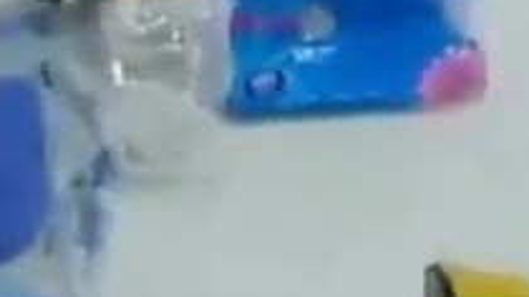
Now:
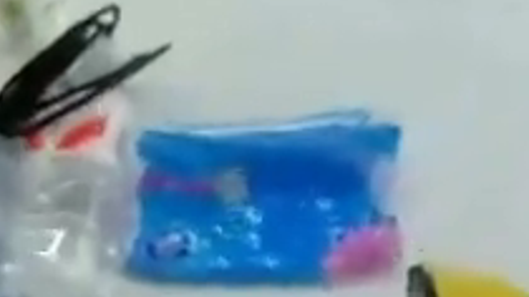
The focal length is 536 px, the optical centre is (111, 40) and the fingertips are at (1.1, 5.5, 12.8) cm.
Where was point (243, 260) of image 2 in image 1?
[337, 91]
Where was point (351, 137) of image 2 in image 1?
out of view
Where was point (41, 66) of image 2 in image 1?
out of view
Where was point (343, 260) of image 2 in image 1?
[435, 85]
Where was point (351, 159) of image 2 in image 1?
out of view
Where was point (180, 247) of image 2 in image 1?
[274, 84]
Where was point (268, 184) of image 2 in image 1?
[353, 18]
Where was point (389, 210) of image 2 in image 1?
[469, 35]
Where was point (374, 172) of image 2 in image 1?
[447, 4]
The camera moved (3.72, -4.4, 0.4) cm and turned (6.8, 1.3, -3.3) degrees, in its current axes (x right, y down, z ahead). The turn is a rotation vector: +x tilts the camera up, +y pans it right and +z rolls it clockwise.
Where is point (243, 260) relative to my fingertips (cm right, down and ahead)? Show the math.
Same point in image 1: (337, 91)
Lens distortion: too large to triangulate
Depth by eye ~ 22.3 cm
Right of the camera ~ 5.9 cm
Down from the camera ~ 10.0 cm
Offset = (right, down, depth) - fingertips = (5.9, 10.0, 22.3) - (1.1, 5.5, 12.8) = (4.8, 4.5, 9.5) cm
Between the fingers? no
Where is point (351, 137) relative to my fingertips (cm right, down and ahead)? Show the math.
Same point in image 1: out of view, so can't triangulate
Depth by eye ~ 23.2 cm
Right of the camera ~ 11.3 cm
Down from the camera ~ 4.6 cm
Offset = (right, down, depth) - fingertips = (11.3, 4.6, 23.2) - (1.1, 5.5, 12.8) = (10.2, -0.9, 10.4) cm
Between the fingers? no
